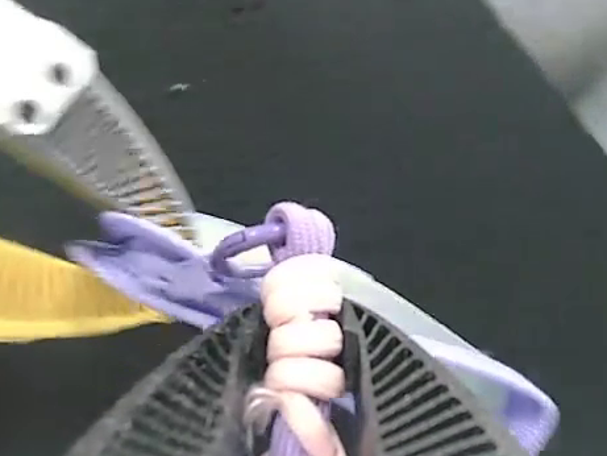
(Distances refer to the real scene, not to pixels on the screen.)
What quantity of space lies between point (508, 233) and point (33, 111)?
342mm

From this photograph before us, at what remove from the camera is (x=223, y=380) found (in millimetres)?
107

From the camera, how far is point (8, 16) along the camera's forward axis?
0.441 feet

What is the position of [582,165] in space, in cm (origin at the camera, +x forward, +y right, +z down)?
(46.4, 22.3, -5.0)

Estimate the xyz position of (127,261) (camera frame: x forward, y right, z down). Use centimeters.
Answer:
(17.3, -5.0, 0.9)

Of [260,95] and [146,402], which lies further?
[260,95]

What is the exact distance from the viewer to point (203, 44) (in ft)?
1.324

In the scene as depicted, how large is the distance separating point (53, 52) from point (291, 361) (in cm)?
8.9

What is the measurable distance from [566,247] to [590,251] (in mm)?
21

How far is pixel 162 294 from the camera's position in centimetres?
17.5

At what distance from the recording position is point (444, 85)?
45.7 cm

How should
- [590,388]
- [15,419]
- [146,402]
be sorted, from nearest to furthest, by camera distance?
[146,402]
[15,419]
[590,388]

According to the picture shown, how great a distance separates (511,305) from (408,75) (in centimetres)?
18.8

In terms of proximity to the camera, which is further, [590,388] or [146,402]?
[590,388]

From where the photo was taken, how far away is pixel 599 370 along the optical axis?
38.3 cm

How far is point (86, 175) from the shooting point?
163 mm

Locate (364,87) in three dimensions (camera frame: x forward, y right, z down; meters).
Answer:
(0.432, 0.044, -0.103)

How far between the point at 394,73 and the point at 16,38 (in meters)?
0.347

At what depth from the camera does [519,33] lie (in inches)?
22.47

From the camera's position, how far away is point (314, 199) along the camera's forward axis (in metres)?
0.374

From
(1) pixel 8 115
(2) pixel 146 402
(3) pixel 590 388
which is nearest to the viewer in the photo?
(2) pixel 146 402

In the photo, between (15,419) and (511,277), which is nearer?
(15,419)

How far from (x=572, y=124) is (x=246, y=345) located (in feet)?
1.466
